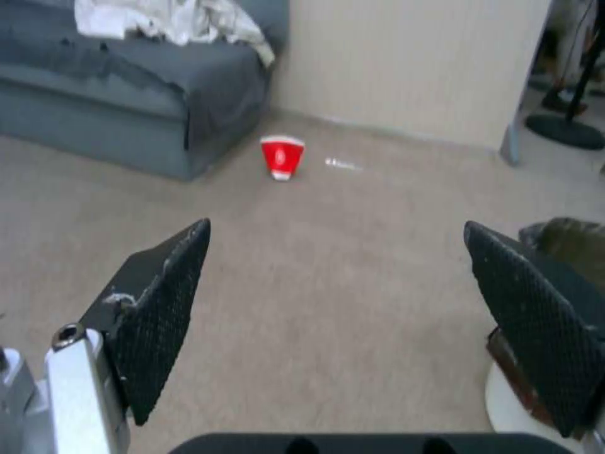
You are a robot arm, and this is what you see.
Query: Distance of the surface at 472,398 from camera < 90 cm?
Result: yes
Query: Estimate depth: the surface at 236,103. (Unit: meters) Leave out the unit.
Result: 1.119
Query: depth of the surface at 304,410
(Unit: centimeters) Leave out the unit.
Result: 49.6
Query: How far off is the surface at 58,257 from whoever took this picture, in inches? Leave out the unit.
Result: 26.5
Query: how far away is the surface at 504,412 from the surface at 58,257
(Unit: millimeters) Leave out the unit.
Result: 908
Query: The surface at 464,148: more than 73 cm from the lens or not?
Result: yes
